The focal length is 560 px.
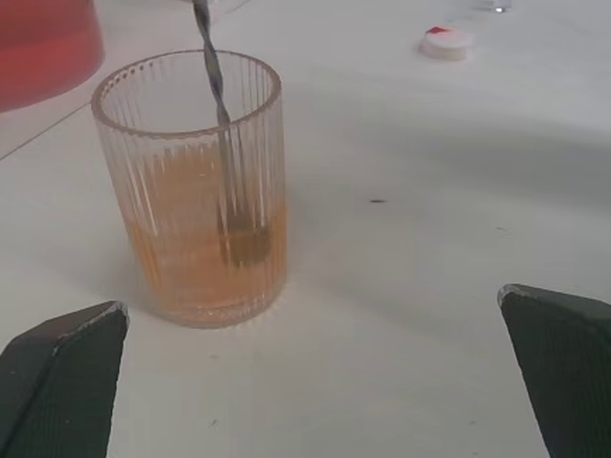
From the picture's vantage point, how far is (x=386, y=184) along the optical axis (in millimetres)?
304

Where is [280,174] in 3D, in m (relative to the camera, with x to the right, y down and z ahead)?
(-0.011, -0.022, 0.231)

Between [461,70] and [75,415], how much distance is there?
39.1 centimetres

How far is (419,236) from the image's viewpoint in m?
0.271

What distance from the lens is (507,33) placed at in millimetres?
457

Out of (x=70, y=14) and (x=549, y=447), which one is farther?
(x=70, y=14)

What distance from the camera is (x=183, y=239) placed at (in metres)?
0.215

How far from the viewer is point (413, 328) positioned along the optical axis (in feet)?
0.742

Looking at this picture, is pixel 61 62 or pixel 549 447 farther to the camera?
pixel 61 62

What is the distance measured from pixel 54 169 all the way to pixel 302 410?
0.225m

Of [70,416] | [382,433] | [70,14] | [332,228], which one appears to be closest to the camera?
[70,416]

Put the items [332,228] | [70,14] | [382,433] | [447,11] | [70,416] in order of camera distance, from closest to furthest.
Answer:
[70,416], [382,433], [332,228], [70,14], [447,11]

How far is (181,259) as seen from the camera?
22.0 cm

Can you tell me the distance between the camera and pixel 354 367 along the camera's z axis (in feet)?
0.693

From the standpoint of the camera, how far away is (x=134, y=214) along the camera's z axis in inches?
8.49

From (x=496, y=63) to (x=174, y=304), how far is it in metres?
0.306

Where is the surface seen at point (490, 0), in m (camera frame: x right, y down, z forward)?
(0.162, -0.200, 0.509)

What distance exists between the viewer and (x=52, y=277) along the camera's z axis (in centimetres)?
25.3

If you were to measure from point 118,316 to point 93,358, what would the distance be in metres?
0.012

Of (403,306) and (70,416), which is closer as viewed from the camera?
(70,416)

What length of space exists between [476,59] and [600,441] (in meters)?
0.389

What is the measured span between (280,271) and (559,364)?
165mm

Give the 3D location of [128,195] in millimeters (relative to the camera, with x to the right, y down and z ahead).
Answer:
(-70, -13, 212)
